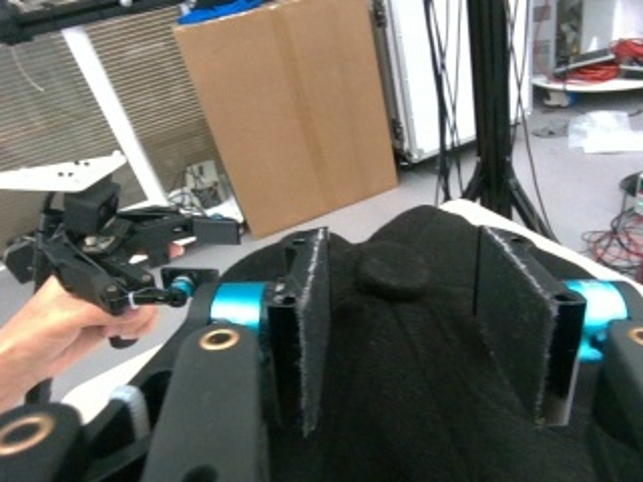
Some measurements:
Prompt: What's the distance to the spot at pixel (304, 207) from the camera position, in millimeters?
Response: Approx. 1994 mm

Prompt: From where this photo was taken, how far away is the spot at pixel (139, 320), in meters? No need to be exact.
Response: Approx. 0.36 m

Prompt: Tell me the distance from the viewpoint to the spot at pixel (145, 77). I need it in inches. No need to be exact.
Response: Approx. 86 in

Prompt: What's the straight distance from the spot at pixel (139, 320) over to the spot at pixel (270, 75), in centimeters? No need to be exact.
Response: Approx. 150 cm

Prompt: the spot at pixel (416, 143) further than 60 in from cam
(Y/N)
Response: Y

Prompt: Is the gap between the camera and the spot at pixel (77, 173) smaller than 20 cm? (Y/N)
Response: N

